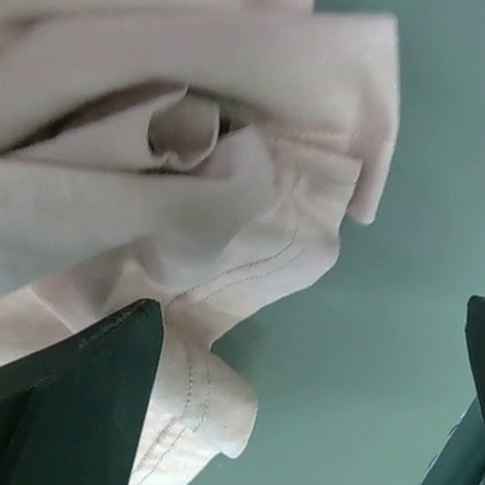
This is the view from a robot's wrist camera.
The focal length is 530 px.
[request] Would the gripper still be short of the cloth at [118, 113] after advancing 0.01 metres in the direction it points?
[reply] Yes
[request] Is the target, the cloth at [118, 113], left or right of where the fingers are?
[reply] Left
